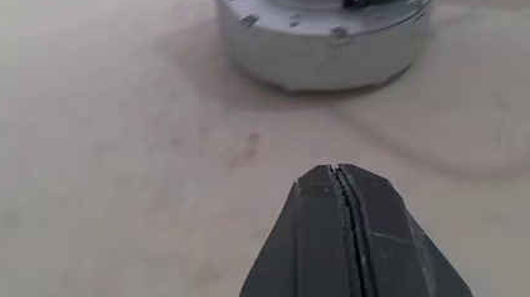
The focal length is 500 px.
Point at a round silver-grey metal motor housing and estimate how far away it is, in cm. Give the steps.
Location: (287, 30)
Opposite edges: (218, 15), (429, 3)
Span in the image = √((429 − 218)² + (15 − 3)²) = 211 px
Actual span ≈ 8.4 cm
Depth = focal length × actual span ÷ span in the image = 500 × 8.4 ÷ 211 = 19.9 cm
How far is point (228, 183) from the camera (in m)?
0.17
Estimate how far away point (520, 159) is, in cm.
17.0
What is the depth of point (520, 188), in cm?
16.0
